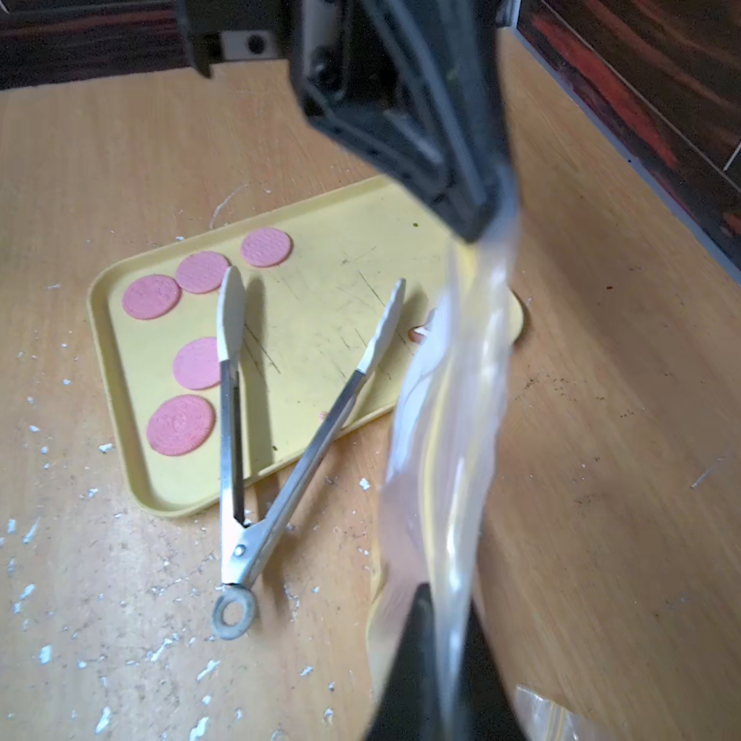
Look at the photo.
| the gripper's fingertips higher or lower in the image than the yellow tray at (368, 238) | lower |
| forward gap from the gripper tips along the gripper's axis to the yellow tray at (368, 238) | 34.0 cm |
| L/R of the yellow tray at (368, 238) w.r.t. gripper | left |
